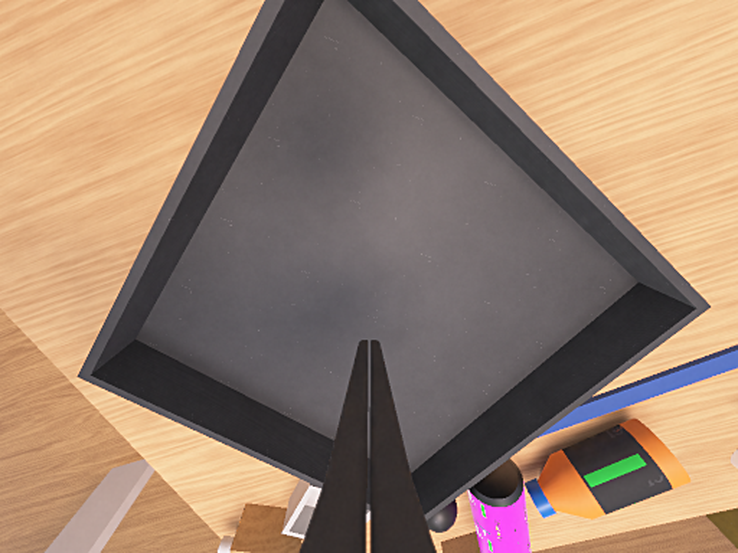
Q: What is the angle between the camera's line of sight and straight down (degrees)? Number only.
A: 22
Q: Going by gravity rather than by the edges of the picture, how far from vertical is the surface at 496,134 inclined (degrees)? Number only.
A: 1
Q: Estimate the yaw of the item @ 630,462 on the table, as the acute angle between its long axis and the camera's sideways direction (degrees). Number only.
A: 35
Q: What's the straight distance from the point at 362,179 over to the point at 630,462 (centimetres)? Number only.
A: 33.1
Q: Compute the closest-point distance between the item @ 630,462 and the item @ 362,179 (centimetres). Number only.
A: 7.9
